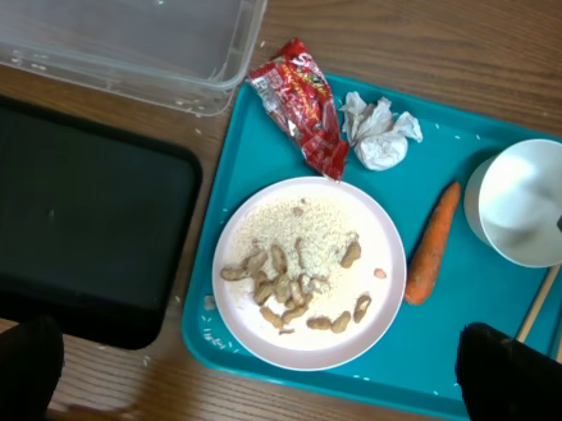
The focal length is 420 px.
If the arm picks up the carrot and sets it down on the red wrapper, is its sideways motion in the image leftward?
yes

To reach the carrot from the image centre, should the gripper move away from or towards the image's left edge?
away from

Stitching this image onto the left end of a panorama, would the teal tray at [401, 376] sit nearer the stitch line than the far edge?
yes

